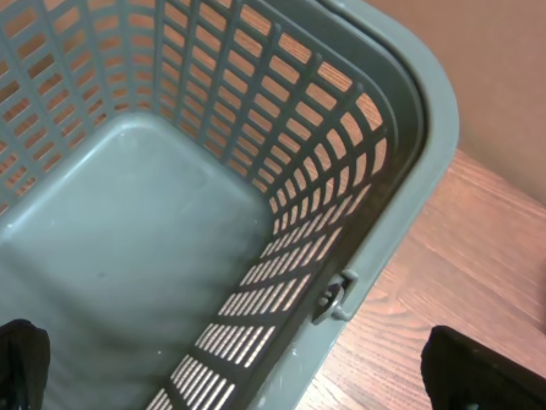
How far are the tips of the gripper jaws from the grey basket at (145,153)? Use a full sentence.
The separation between the fingertips and the grey basket at (145,153) measures 399 millimeters.
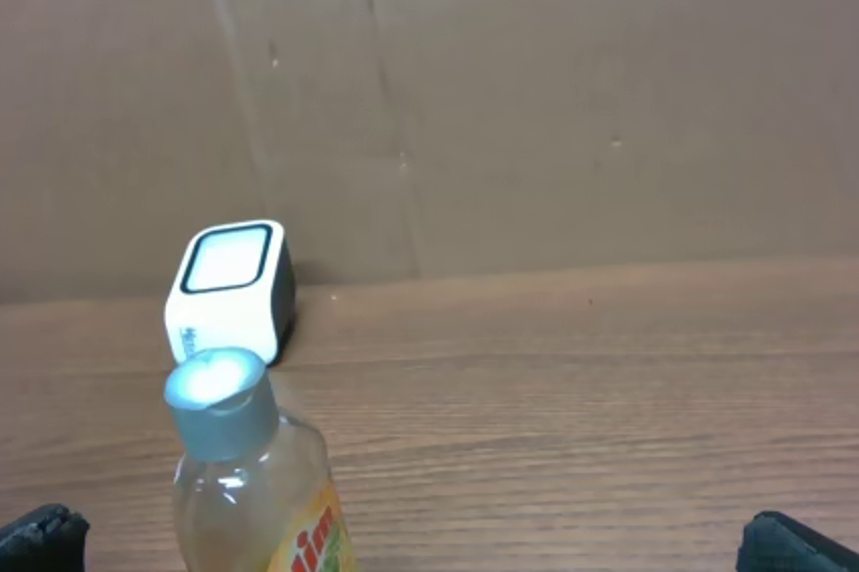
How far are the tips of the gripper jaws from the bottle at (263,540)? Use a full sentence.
The separation between the fingertips and the bottle at (263,540) measures 127 millimeters.
